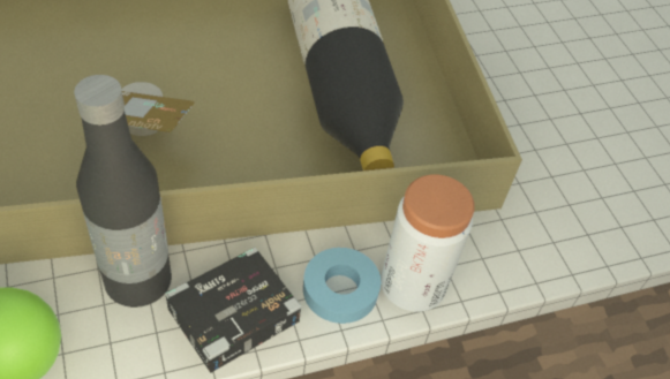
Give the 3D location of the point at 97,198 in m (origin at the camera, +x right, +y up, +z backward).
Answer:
(-0.173, -0.007, -0.557)

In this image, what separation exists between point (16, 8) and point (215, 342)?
1.683 feet

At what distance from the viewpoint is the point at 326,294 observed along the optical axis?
2.205 ft

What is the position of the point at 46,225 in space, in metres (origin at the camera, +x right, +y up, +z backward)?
(-0.247, -0.031, -0.654)

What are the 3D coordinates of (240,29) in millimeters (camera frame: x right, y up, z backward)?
(-111, 188, -911)

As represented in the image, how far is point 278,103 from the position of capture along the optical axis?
2.753 ft

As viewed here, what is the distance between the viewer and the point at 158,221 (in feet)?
1.989

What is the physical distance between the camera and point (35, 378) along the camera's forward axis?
1.915ft

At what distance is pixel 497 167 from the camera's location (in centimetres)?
72.0

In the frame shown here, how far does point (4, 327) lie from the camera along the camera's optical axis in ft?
1.850

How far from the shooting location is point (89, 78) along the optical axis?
515 millimetres

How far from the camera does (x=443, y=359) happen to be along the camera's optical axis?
147.2cm

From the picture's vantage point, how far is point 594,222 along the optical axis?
2.545 feet
